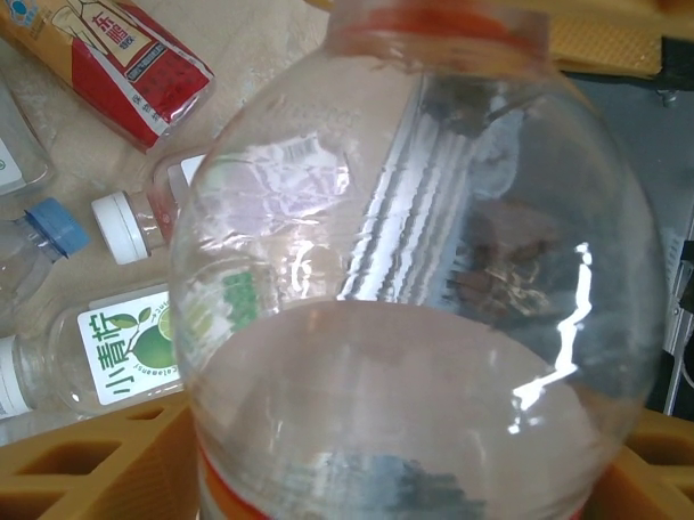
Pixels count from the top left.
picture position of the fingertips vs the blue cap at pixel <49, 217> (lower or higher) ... Lower.
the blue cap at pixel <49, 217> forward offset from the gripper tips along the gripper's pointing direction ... 14.2 centimeters.
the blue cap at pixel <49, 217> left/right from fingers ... 16.4 centimeters left.
